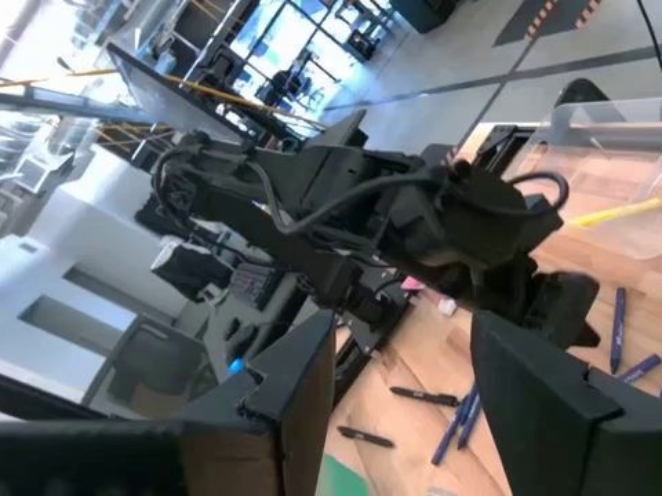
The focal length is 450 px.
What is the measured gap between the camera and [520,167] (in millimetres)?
663

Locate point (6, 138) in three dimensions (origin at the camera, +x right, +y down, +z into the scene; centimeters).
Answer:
(-297.8, -101.0, 432.9)

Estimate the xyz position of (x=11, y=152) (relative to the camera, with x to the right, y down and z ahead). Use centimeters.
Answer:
(-297.9, -89.8, 440.1)

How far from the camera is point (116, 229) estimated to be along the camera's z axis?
510.3cm

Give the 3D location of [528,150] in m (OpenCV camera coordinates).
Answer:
(0.299, -0.147, 0.652)

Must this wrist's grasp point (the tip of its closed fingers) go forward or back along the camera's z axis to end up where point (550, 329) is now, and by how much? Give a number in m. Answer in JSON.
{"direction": "forward", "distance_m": 0.179}

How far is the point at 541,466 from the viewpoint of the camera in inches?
2.82

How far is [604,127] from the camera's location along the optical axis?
0.511 m

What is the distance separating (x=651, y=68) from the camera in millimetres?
1720

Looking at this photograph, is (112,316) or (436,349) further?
(112,316)

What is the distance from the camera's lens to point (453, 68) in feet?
11.774

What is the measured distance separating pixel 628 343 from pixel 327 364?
0.404 m

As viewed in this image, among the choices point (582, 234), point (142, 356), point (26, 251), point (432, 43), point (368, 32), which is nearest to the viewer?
point (582, 234)

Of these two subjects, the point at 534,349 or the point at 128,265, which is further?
the point at 128,265

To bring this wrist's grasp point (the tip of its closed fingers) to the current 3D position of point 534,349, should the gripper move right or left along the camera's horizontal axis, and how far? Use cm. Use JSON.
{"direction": "right", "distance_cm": 1.9}

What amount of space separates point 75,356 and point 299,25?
169.09 inches

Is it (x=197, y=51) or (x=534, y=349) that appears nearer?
(x=534, y=349)

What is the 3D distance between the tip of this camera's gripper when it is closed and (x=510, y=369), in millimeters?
31

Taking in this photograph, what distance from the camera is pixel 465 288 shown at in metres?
0.338

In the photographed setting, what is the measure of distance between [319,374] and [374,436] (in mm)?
577

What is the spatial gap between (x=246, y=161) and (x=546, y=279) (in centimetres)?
25.7

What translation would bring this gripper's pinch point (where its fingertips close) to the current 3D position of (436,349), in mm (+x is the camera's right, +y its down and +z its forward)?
(127, 120, 496)

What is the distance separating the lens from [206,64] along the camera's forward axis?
475.5cm

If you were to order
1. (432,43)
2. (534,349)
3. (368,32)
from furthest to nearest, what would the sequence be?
(368,32)
(432,43)
(534,349)

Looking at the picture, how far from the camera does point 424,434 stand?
0.537 meters

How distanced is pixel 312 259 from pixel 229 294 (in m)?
0.954

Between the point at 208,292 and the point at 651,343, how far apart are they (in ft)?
12.005
